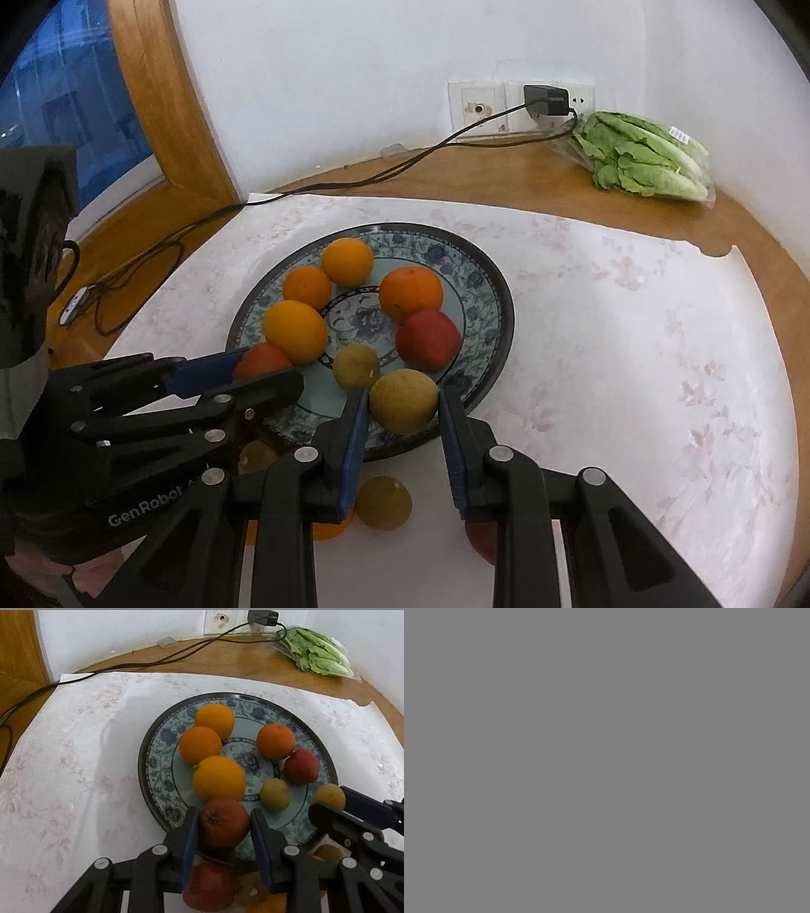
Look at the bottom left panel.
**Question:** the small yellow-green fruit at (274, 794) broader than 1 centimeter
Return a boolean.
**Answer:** True

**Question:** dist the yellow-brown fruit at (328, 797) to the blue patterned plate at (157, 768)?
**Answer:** 12.9 centimeters.

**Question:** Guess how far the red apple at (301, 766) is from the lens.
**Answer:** 14.9 centimeters.

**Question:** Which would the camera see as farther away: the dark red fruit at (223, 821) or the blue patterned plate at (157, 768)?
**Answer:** The blue patterned plate.

